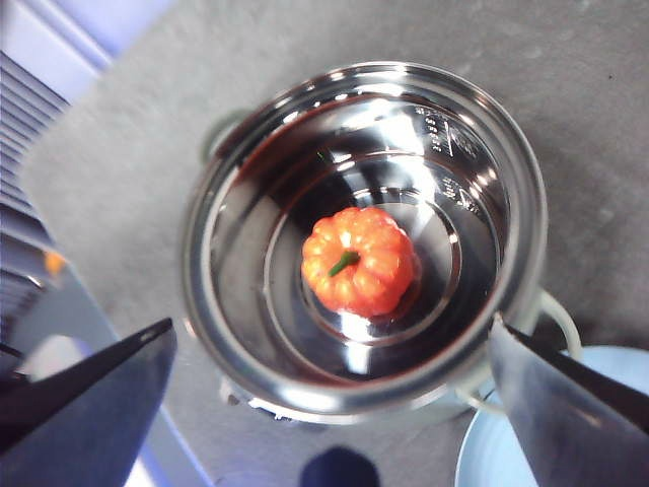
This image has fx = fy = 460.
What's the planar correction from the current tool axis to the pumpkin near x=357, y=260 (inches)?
right 0.7 in / down 2.0 in

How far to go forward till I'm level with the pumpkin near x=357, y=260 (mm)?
166 mm

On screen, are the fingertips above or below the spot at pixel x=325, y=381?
above

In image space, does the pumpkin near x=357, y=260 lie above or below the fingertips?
above

